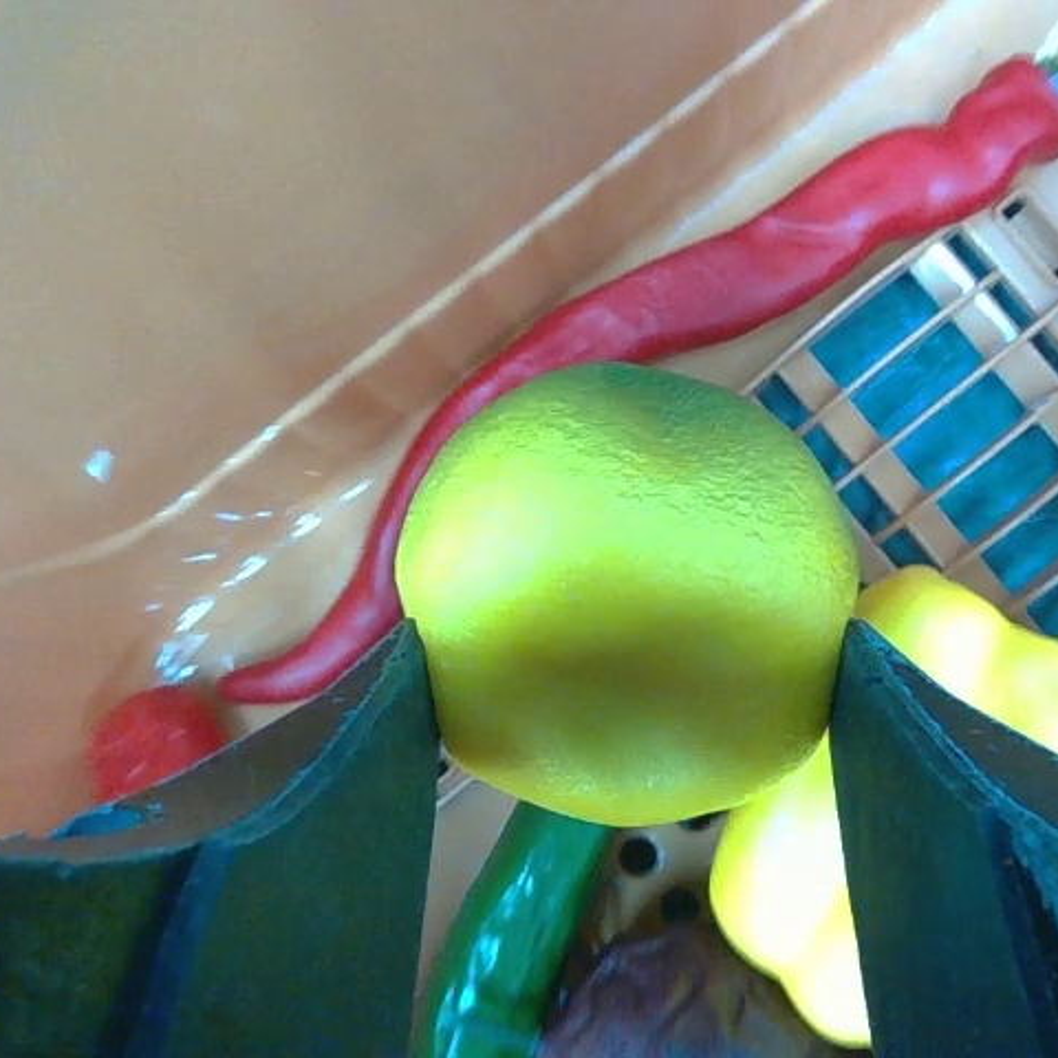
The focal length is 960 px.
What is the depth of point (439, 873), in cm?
22.5
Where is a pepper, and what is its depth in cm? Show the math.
Location: (510, 935)
Edges: (453, 919), (562, 959)
Size in the image = sqrt((562 - 453)^2 + (959 - 919)^2) = 116 px
True size ≈ 2.5 cm
Depth = focal length * true size / size in the image = 960 * 2.5 / 116 = 20.7 cm
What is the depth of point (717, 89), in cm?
20.1
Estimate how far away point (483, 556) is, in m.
0.121
